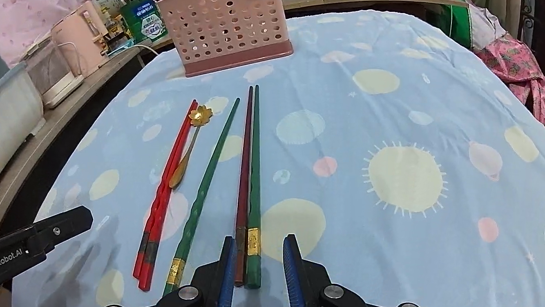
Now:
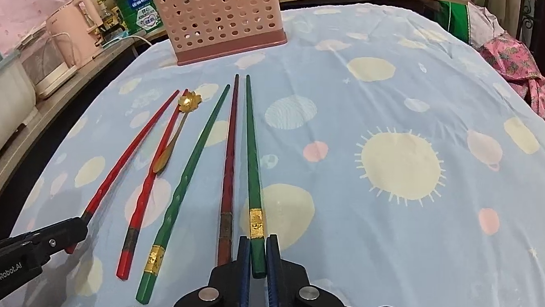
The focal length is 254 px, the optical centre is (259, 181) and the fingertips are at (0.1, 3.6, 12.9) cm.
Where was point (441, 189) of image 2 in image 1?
[443, 201]
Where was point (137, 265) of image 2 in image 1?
[158, 276]
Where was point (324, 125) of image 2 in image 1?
[332, 140]
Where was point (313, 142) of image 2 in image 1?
[323, 157]
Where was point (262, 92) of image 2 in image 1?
[271, 106]
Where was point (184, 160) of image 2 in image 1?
[199, 175]
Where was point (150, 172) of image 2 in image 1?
[166, 186]
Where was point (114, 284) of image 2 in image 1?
[135, 294]
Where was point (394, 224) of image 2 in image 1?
[399, 235]
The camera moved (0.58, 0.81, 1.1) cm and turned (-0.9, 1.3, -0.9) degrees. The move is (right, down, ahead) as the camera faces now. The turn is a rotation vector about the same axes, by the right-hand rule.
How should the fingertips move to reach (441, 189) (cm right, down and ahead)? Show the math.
In image 1: (443, 201)
Lens distortion: too large to triangulate
Depth ≈ 13.5 cm
Right of the camera ≈ 12.0 cm
Down from the camera ≈ 0.5 cm
Offset = (right, down, depth) - fingertips = (12.0, 0.5, 13.5) - (0.1, 3.6, 12.9) = (11.9, -3.1, 0.6) cm
Would closing now pinch that exact spot? no
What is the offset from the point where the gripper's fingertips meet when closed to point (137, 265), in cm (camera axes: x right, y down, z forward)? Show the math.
In image 1: (158, 276)
Lens distortion: too large to triangulate
Depth ≈ 15.3 cm
Right of the camera ≈ -8.4 cm
Down from the camera ≈ 5.7 cm
Offset = (right, down, depth) - fingertips = (-8.4, 5.7, 15.3) - (0.1, 3.6, 12.9) = (-8.5, 2.1, 2.4) cm
Would closing now pinch that exact spot? no
